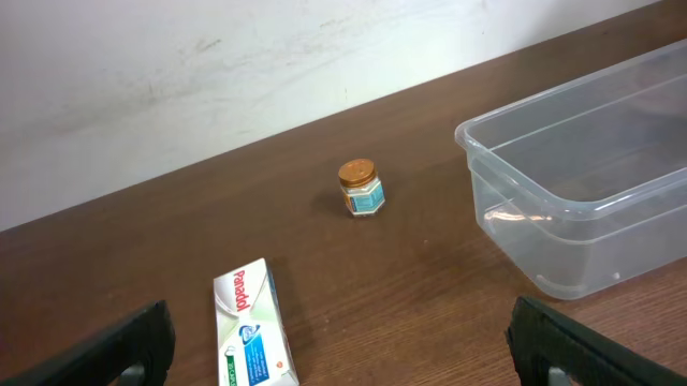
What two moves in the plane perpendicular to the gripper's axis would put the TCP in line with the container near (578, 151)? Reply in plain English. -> The alignment correction needed for the container near (578, 151) in the gripper frame is 222 mm right and 37 mm down.
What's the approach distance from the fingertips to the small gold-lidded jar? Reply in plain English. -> The approach depth from the fingertips to the small gold-lidded jar is about 258 mm.
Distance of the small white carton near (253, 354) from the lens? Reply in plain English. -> The picture puts the small white carton at a depth of 248 mm.
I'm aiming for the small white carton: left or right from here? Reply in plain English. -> The lateral correction needed for the small white carton is to the left.
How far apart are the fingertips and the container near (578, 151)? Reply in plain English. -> The gap between the jaw tips and the container near (578, 151) is about 331 mm.
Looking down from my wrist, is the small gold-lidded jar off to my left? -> nope
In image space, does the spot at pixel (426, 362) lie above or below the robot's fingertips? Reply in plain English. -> The spot at pixel (426, 362) appears below the robot's fingertips in the frame.
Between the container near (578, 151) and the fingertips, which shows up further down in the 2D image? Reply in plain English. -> The fingertips are further down in the 2D image.
